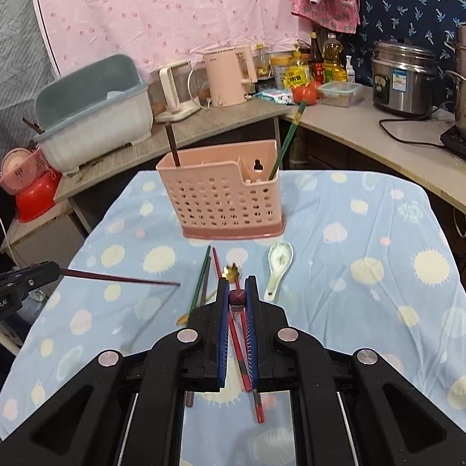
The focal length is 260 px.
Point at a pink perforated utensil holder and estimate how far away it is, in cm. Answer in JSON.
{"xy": [221, 194], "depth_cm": 38.5}
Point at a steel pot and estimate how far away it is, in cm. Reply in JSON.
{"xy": [404, 71], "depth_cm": 57.9}
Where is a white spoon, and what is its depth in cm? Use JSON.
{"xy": [280, 255], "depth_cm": 38.3}
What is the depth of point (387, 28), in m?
0.718
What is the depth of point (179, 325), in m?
0.326
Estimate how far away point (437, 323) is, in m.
0.235
